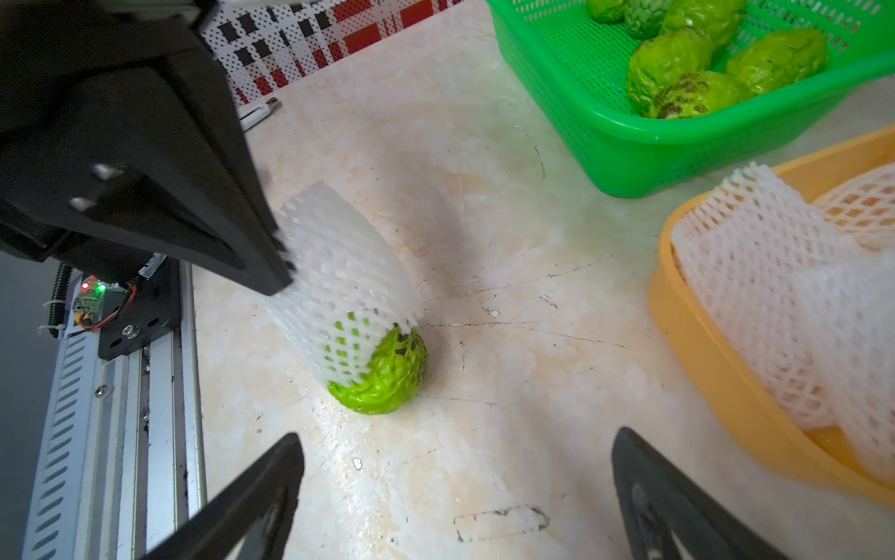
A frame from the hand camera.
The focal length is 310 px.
How far does the arm still need to advance before the fingertips are even with the small yellow-orange tray at (717, 369)? Tell me briefly.
Roughly 7.5 centimeters.
From the wrist camera view, is the small yellow-orange tray at (717, 369) on the gripper's left side? Answer yes or no.
No.
